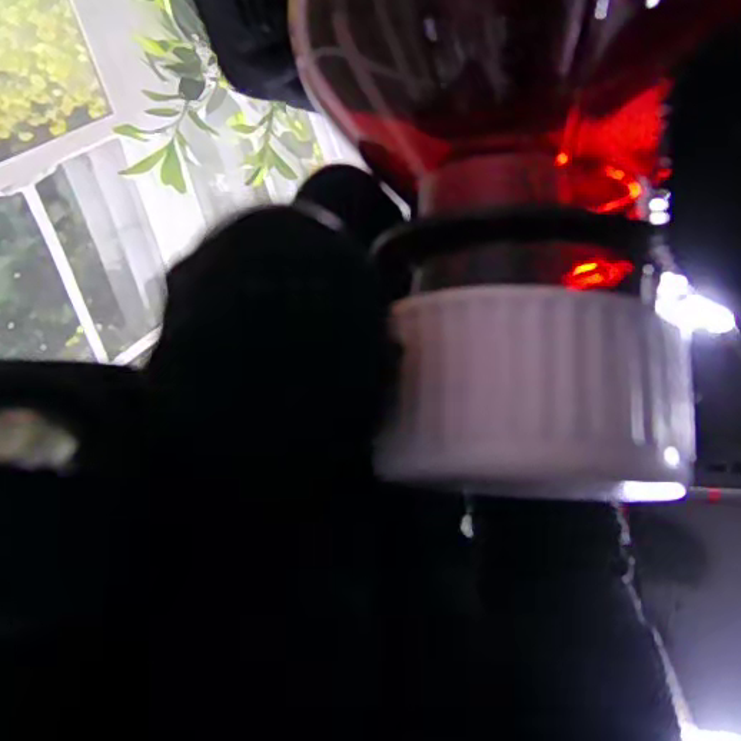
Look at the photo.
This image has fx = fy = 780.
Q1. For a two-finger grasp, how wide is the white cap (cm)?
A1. 1.8 centimetres.

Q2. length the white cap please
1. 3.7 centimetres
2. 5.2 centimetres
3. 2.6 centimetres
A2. 3. 2.6 centimetres

